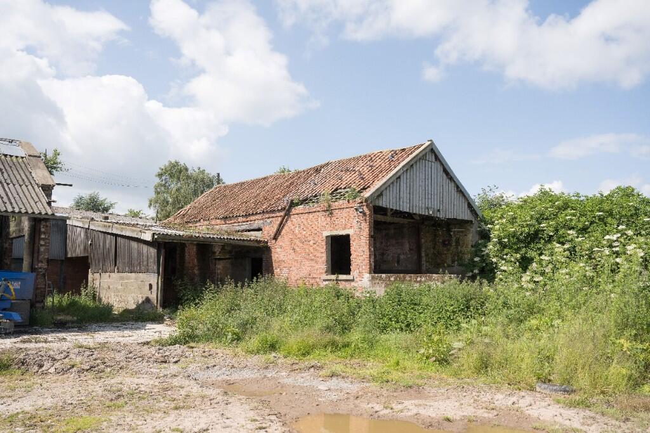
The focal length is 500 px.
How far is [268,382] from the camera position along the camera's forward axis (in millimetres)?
7777

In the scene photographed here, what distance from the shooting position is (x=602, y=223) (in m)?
14.6

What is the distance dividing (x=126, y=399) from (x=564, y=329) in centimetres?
678

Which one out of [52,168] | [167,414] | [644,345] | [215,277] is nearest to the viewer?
[167,414]

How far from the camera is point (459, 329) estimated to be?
10180mm

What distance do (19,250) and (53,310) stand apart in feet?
29.7

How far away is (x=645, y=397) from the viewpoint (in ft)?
22.1

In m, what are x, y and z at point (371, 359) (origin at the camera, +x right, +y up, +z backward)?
(0.84, -2.62, -9.21)

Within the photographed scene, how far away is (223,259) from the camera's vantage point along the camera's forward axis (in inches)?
721

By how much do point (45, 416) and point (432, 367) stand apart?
18.7ft

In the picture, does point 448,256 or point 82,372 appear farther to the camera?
point 448,256

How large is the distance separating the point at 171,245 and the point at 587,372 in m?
14.6

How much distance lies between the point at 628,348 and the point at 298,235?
421 inches

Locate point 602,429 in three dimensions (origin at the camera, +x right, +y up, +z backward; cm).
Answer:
(302, -233, -550)

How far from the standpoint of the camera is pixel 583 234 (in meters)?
14.9

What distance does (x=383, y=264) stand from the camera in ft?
62.1

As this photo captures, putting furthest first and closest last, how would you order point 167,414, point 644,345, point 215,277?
point 215,277 → point 644,345 → point 167,414

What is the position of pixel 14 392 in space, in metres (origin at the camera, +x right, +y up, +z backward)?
(-4.22, -2.40, -6.86)

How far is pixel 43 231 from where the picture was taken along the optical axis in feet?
44.6

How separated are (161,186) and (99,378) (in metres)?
33.9

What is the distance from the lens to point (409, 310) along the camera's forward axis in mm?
11109

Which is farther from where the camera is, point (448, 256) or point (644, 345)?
point (448, 256)

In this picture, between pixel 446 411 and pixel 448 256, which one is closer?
pixel 446 411
